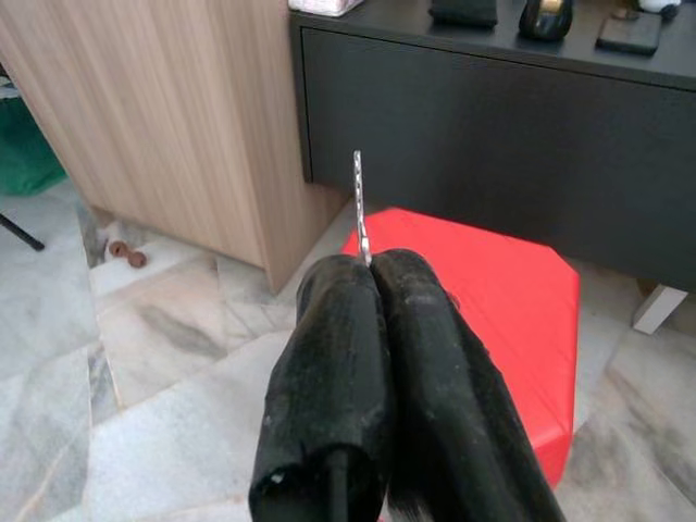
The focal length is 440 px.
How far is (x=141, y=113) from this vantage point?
2.510 feet

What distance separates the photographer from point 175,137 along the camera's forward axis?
76.8 cm

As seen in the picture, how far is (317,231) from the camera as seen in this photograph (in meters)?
1.059

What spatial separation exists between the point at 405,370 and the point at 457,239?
46.0 cm

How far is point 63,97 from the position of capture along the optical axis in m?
0.836

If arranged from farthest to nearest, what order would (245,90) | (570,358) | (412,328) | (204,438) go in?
(204,438)
(245,90)
(570,358)
(412,328)

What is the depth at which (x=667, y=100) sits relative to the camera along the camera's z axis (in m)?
0.553

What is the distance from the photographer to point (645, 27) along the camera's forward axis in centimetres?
59.7

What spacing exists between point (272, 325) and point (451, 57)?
24.05 inches

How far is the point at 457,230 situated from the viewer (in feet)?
1.692

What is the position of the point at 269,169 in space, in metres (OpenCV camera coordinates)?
(-0.137, -0.150, 0.791)

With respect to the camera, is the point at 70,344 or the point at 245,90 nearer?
the point at 245,90

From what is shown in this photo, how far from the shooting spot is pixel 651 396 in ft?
2.678

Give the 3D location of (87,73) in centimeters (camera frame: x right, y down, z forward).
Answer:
(-44.3, -30.8, 75.6)

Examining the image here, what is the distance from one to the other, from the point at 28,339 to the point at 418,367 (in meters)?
1.103

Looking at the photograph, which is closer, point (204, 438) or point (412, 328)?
point (412, 328)

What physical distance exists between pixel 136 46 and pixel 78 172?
0.468 m
